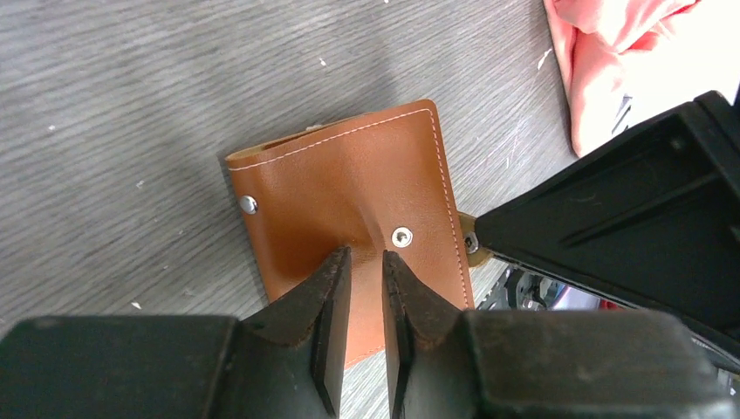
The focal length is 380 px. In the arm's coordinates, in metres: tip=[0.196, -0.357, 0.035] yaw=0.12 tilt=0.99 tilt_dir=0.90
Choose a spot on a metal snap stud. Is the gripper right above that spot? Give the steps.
Metal snap stud: at (401, 236)
Going straight down, the gripper lands at: (363, 257)
Offset right in the image ≈ 0.015 m
Offset up in the image ≈ 0.006 m
Image right, in the arm's axes = (cos(yaw), sin(yaw)) = (cos(0.12), sin(0.12)) = (0.993, 0.120)
Image up, in the arm's axes = (-sin(yaw), cos(yaw)) = (-0.120, 0.993)
Move = offset right × image right + offset up × image up = 0.015 × (0.993, 0.120) + 0.006 × (-0.120, 0.993) = (0.014, 0.008) m
New position = tip + move = (0.196, -0.357) + (0.014, 0.008) = (0.210, -0.349) m
Distance to move = √(0.014² + 0.008²) = 0.016 m
Lined up (within 0.02 m)? 0.016 < 0.02, so yes
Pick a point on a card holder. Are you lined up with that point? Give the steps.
Card holder: at (349, 192)
Going straight down, the gripper lands at: (363, 257)
Offset right in the image ≈ -0.008 m
Offset up in the image ≈ 0.027 m
Image right, in the arm's axes = (cos(yaw), sin(yaw)) = (cos(0.12), sin(0.12)) = (0.993, 0.120)
Image up, in the arm's axes = (-sin(yaw), cos(yaw)) = (-0.120, 0.993)
Move = offset right × image right + offset up × image up = -0.008 × (0.993, 0.120) + 0.027 × (-0.120, 0.993) = (-0.011, 0.026) m
New position = tip + move = (0.196, -0.357) + (-0.011, 0.026) = (0.185, -0.331) m
Distance to move = √((-0.011)² + 0.026²) = 0.028 m
Lined up (within 0.02 m)? 0.028 ≥ 0.02, so no
